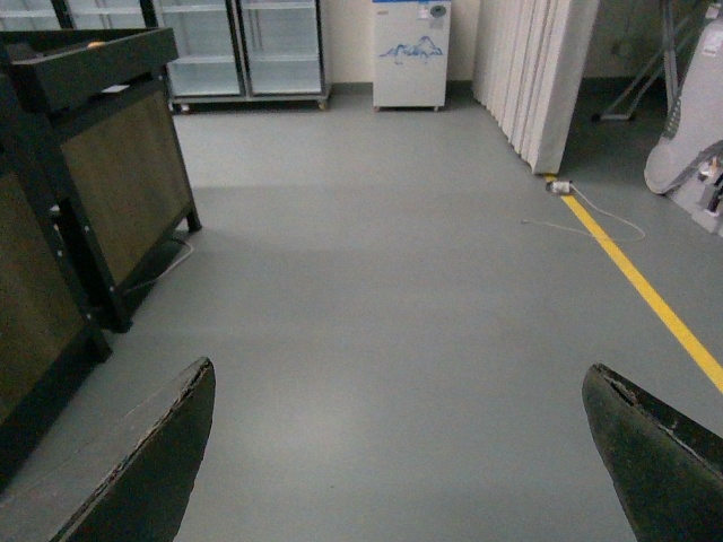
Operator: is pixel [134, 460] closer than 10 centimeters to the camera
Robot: yes
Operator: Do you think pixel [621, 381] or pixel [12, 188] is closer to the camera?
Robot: pixel [621, 381]
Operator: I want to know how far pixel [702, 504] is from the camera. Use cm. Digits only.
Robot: 7.0
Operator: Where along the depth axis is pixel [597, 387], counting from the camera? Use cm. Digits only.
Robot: 9.4
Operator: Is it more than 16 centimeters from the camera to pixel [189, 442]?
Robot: no
